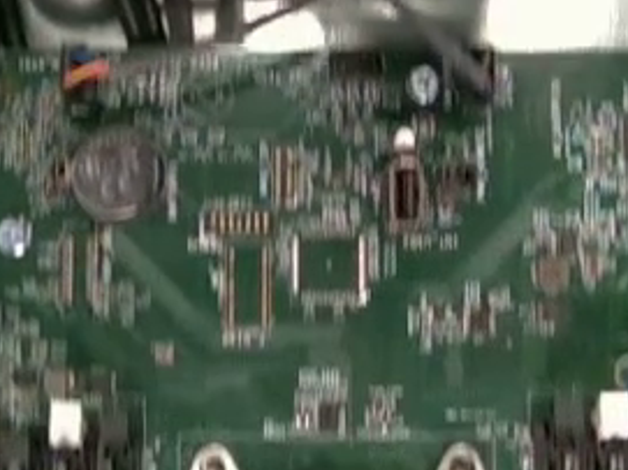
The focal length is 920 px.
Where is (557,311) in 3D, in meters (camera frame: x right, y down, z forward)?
(0.055, 0.017, 0.211)

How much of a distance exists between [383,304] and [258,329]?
2.9 centimetres

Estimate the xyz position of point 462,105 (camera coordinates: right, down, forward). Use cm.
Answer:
(3.4, -3.0, 21.3)

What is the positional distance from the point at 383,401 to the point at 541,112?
0.250ft

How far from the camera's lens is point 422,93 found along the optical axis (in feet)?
0.692

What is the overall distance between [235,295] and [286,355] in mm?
18

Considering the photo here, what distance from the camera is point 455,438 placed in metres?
0.209

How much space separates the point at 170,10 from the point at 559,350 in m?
0.125

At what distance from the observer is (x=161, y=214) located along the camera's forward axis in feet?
0.692

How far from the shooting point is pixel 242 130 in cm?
21.2

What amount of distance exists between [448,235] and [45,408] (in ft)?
0.328

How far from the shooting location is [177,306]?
0.210 m

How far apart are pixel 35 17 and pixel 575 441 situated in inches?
6.44

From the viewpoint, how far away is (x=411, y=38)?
227 mm

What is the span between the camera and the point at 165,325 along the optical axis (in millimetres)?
210

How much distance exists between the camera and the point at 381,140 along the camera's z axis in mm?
212

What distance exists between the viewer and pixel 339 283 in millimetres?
211

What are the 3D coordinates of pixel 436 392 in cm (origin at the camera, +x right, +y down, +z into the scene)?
(2.8, 3.6, 21.0)
